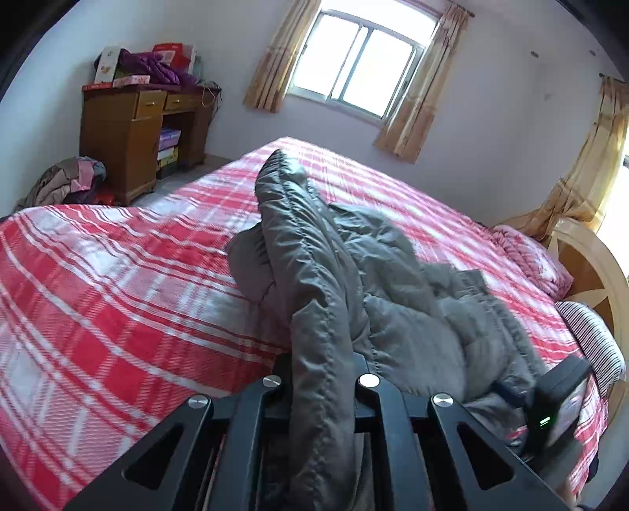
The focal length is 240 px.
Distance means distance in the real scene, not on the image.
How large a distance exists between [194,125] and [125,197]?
0.89 meters

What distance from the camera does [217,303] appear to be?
8.82 inches

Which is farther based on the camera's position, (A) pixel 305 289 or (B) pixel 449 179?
(B) pixel 449 179

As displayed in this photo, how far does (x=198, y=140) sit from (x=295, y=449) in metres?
2.36

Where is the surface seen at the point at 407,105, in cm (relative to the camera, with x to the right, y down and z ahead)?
(78.5, -145.7, 165.7)

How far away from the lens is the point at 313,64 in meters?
1.61

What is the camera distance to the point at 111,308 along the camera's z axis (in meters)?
0.16

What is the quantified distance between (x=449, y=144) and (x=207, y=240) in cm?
240.6

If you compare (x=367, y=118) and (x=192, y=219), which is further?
(x=367, y=118)

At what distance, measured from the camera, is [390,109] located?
1790mm

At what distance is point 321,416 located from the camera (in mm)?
65

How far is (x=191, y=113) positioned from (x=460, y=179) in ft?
8.44

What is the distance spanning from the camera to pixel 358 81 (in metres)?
1.70

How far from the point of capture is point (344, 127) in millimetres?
1904

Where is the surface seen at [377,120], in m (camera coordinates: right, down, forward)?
(0.542, -1.377, 1.849)

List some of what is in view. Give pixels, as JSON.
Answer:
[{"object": "striped pillow", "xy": [590, 338]}, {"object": "window", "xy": [362, 63]}, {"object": "wooden desk", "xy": [130, 133]}, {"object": "headboard", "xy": [594, 271]}, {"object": "large grey padded jacket", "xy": [393, 283]}]

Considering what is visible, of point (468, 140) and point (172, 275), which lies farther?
point (468, 140)

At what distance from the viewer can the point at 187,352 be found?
0.17m
